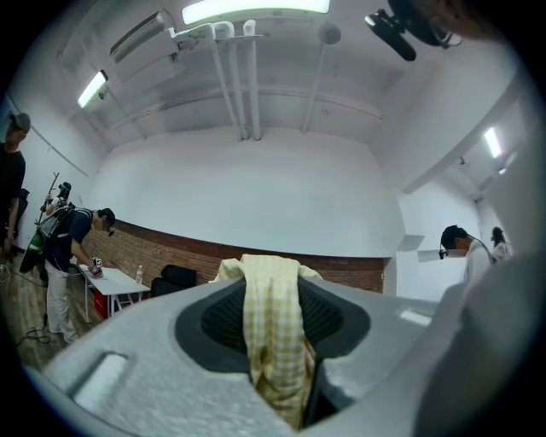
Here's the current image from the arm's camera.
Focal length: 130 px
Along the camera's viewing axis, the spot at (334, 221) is one hundred twenty-two centimetres out.
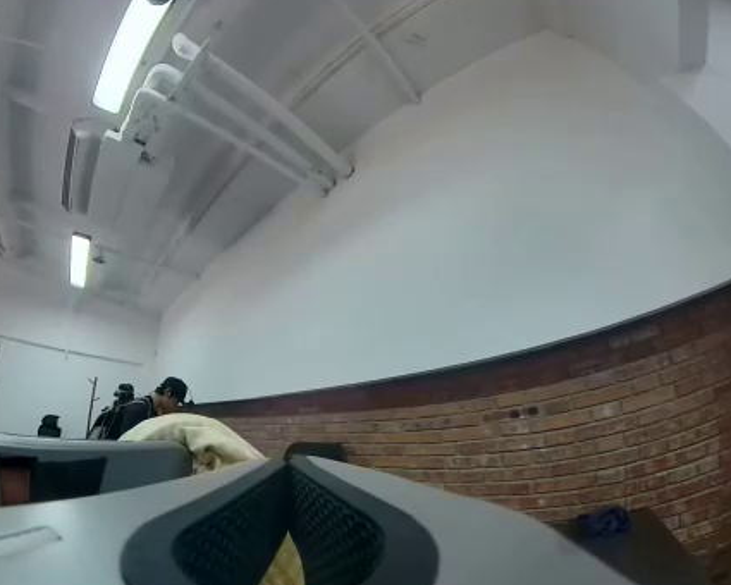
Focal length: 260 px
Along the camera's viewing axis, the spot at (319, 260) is one hundred seventy-two centimetres out.
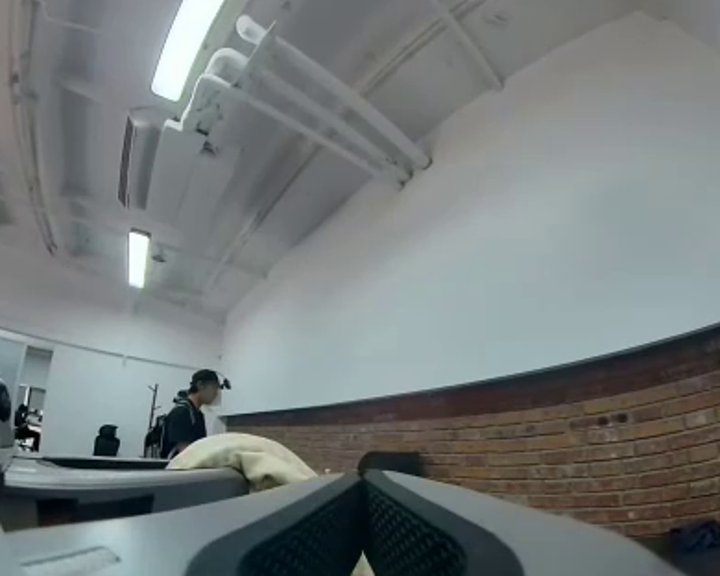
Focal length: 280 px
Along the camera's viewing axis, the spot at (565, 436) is eighty-two centimetres out.
